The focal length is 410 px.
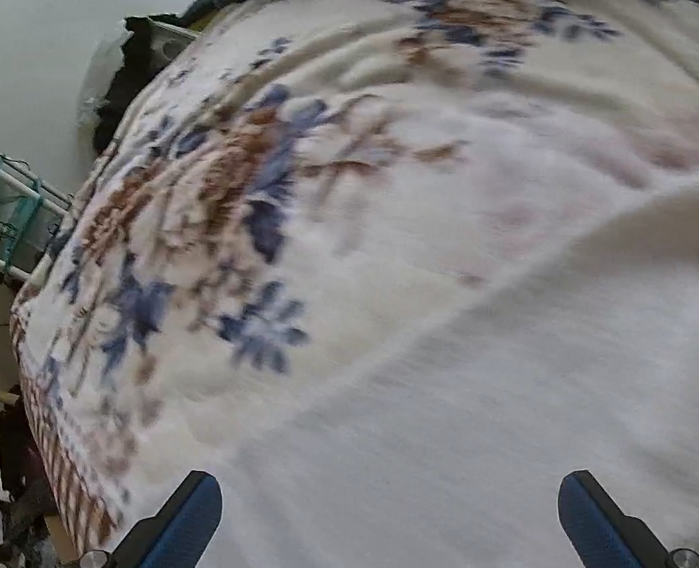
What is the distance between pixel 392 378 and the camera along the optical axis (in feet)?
0.609

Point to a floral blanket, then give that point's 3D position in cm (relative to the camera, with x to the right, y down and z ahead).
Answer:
[252, 181], at (-7.4, -7.9, 29.9)

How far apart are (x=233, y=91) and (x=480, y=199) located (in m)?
0.310

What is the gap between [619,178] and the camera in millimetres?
178

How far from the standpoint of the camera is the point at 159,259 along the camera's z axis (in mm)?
317

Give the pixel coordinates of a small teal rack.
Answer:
[7,208]

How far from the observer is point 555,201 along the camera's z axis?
188 millimetres

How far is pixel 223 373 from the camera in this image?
0.233 metres

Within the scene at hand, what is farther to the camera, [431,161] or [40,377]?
[40,377]

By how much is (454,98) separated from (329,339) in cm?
18.0

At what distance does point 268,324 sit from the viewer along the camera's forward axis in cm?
23.3

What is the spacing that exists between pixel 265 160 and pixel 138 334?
169 mm

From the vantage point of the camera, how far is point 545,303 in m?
0.170

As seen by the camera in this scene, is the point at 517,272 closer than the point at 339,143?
Yes

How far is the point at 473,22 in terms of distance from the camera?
0.275 meters

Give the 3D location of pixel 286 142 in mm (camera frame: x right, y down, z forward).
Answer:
(-50, -111, 302)

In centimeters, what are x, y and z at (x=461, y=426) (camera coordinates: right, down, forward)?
(4.8, 6.1, 16.2)

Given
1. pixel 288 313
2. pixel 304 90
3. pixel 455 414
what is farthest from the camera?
pixel 304 90

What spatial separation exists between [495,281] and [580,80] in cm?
16.1

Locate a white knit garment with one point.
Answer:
(551, 400)
